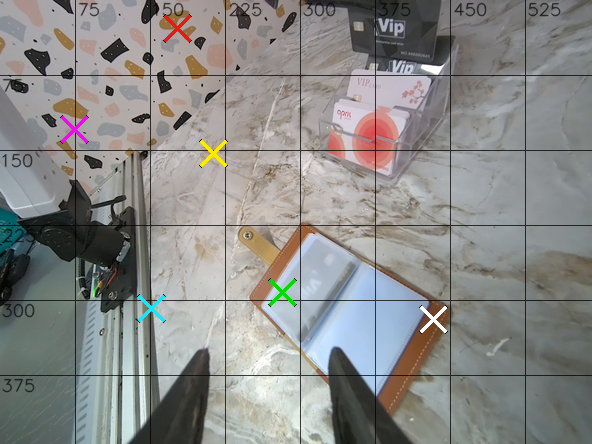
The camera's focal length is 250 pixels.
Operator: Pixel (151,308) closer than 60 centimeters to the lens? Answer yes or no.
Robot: Yes.
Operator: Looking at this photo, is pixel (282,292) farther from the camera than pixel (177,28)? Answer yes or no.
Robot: No.
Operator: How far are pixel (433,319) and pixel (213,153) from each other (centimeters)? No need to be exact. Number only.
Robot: 41
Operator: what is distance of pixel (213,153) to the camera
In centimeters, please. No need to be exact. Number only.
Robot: 45
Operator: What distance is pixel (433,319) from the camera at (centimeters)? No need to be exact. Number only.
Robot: 21
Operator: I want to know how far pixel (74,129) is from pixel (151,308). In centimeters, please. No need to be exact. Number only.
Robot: 49
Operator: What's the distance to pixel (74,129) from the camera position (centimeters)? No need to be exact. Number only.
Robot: 53
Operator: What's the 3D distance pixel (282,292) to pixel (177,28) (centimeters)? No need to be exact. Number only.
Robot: 58
